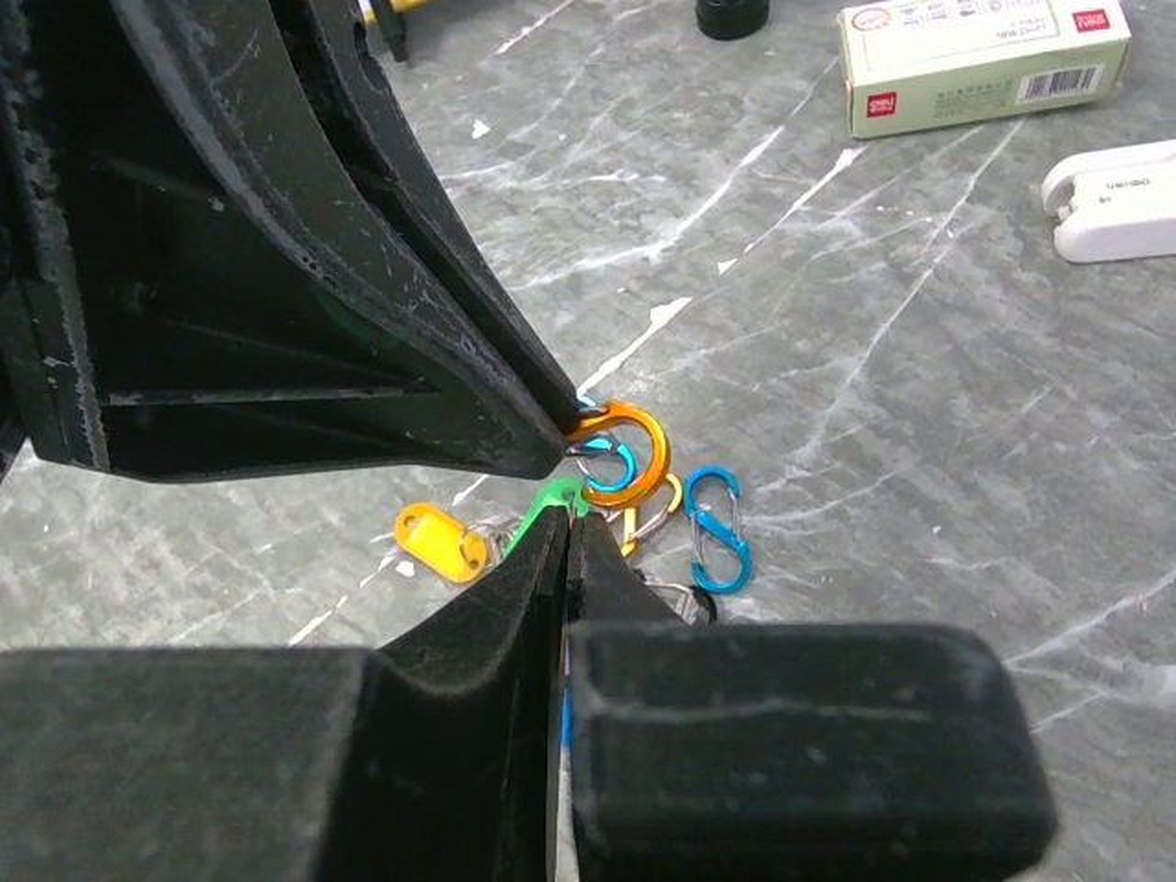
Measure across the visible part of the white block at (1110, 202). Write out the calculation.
True size ~ 4.4 cm
Edge pixels: (1106, 150), (1116, 260)
Size in the image = sqrt((1116 - 1106)**2 + (260 - 150)**2) = 110 px
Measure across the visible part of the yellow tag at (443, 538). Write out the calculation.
True size ~ 2.3 cm
Edge pixels: (426, 565), (456, 519)
Size in the image = sqrt((456 - 426)**2 + (565 - 519)**2) = 55 px
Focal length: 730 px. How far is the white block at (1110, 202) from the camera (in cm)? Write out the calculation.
Distance = focal length * true size / size in the image = 730 * 4.4 / 110 = 29.2 cm
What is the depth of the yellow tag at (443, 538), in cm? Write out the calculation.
Distance = focal length * true size / size in the image = 730 * 2.3 / 55 = 30.5 cm
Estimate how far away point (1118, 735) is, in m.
0.230
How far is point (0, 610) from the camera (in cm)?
35.2
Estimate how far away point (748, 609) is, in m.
0.273
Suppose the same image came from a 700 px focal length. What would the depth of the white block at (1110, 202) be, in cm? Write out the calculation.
Distance = focal length * true size / size in the image = 700 * 4.4 / 110 = 28.0 cm
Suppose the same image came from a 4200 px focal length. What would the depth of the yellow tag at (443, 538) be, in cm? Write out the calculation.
Distance = focal length * true size / size in the image = 4200 * 2.3 / 55 = 175.6 cm
